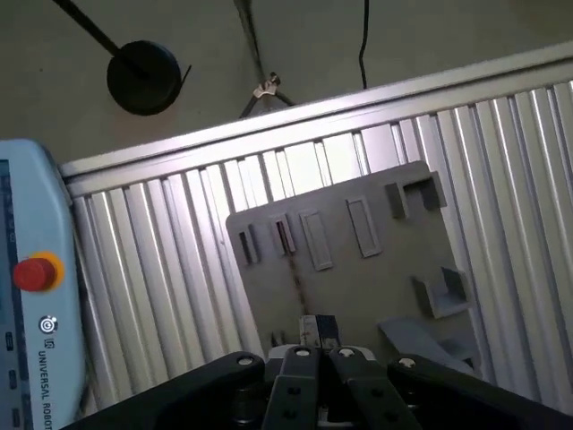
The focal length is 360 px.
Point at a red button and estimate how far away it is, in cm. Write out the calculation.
Location: (34, 273)
Edge pixels: (34, 258), (34, 291)
Size in pixels = 291 - 258 = 33 px
Physical size ≈ 2.9 cm
Distance = focal length × physical size / size in pixels = 360 × 2.9 / 33 = 31.6 cm
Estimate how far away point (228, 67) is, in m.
1.141
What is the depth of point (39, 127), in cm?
116.8
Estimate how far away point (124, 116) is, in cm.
115.5
